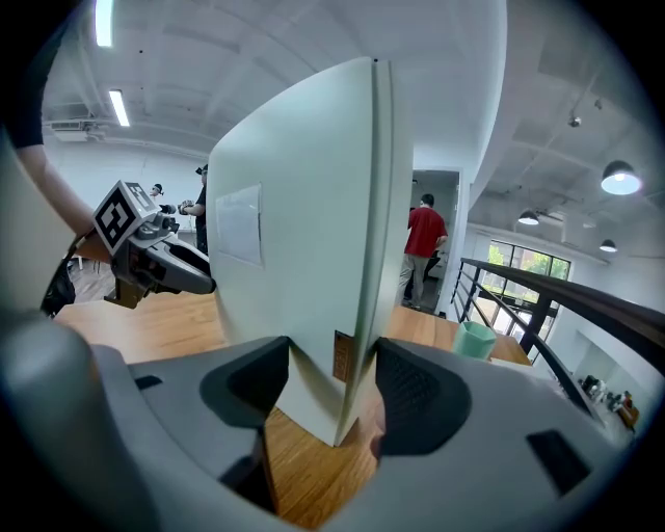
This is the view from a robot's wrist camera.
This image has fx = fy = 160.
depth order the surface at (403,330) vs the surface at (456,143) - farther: the surface at (456,143)
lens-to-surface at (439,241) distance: 1.86 meters
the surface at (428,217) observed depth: 1.85 meters
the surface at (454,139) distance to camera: 1.79 meters
